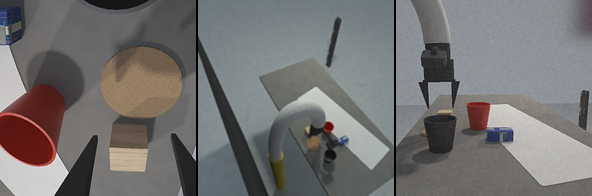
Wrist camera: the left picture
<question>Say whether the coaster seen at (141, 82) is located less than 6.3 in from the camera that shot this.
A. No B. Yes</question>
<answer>A</answer>
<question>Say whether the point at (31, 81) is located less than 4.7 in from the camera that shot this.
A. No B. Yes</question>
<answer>A</answer>
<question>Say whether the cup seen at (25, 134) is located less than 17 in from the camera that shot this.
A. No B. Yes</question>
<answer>B</answer>
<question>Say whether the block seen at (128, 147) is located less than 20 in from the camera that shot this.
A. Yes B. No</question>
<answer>A</answer>
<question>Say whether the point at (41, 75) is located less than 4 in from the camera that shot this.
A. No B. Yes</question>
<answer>A</answer>
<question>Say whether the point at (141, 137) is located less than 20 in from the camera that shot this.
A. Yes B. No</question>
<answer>A</answer>
